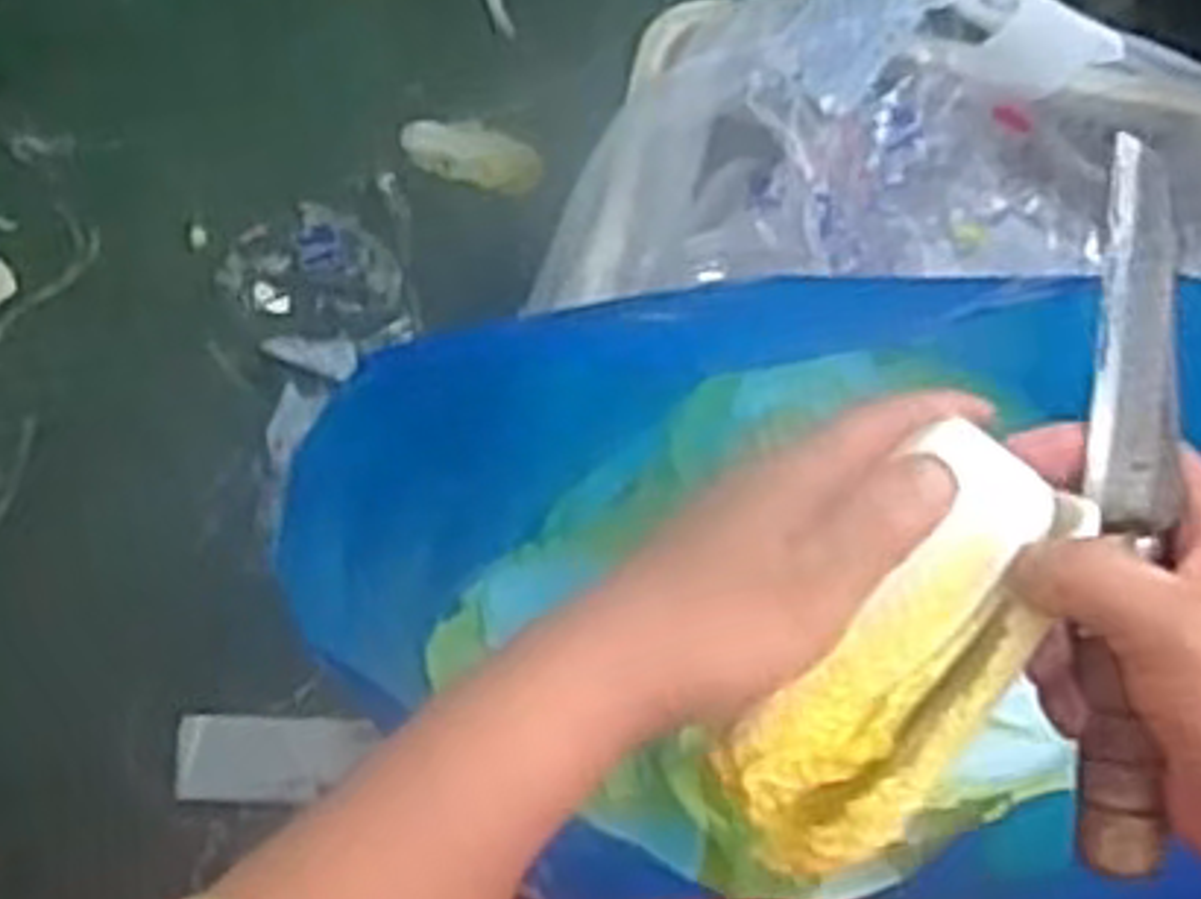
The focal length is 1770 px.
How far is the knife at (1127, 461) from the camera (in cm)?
50.0
